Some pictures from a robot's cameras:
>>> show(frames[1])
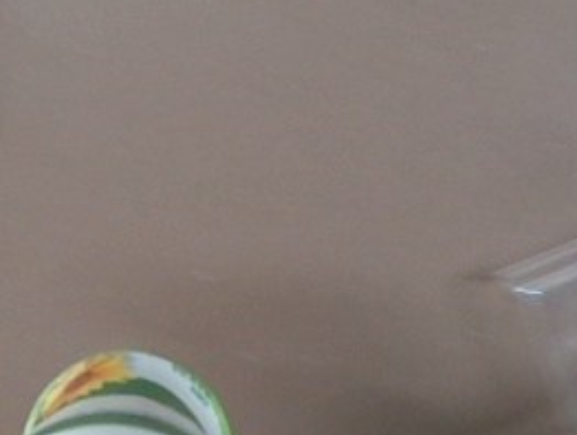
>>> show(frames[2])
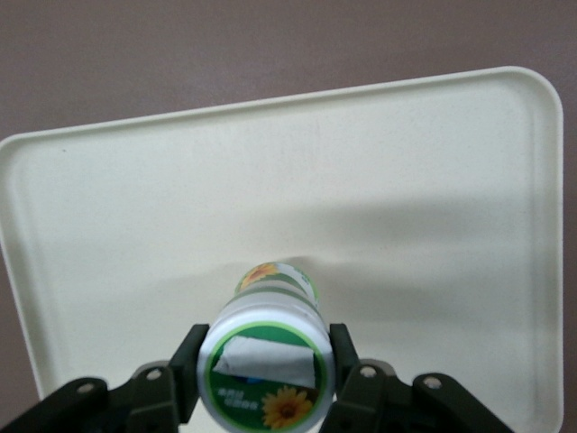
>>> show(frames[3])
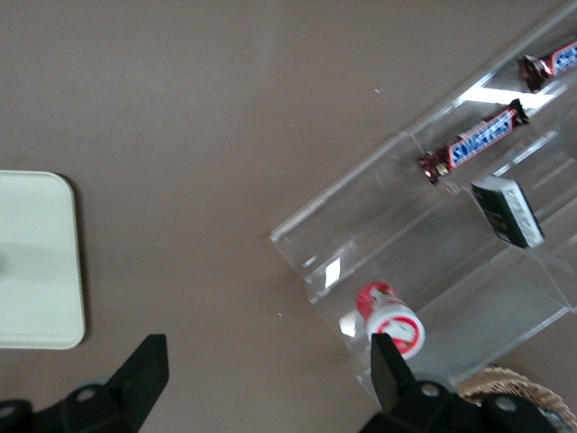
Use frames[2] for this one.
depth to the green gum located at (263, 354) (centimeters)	13.0
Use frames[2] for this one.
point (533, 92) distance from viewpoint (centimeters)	21.9
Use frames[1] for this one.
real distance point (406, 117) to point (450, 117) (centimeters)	2.1
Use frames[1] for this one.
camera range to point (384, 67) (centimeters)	40.7
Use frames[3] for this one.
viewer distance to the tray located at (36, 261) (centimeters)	50.1
